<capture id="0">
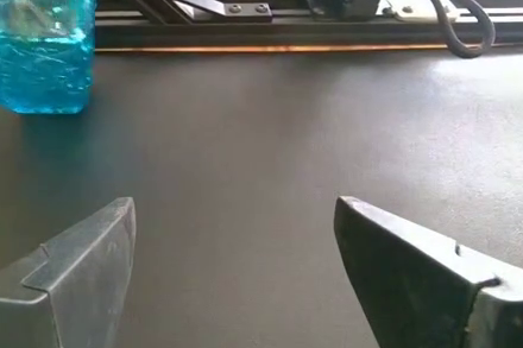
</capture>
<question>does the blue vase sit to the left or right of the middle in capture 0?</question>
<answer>left</answer>
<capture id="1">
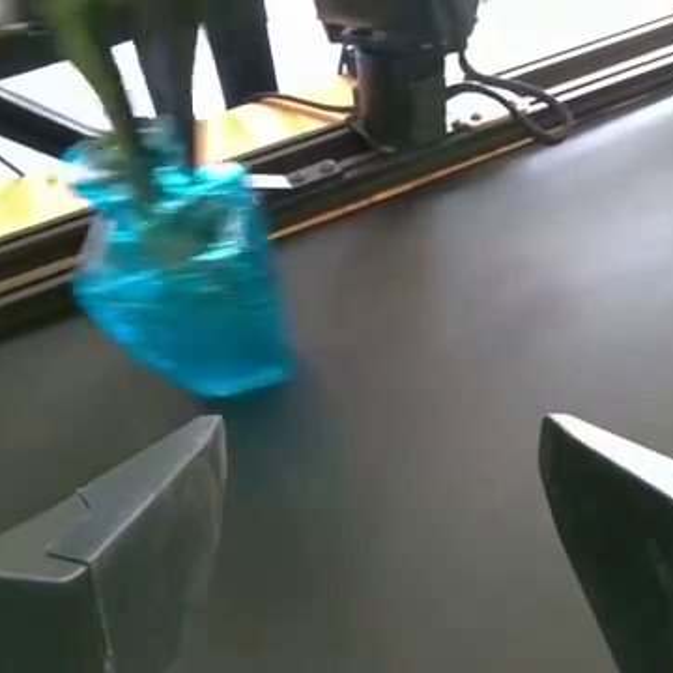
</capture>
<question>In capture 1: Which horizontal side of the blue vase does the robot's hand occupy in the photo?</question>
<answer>right</answer>
